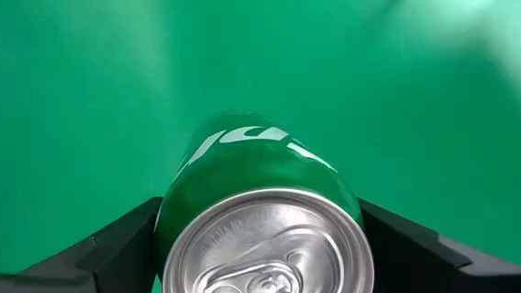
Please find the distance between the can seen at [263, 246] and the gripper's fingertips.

32 mm

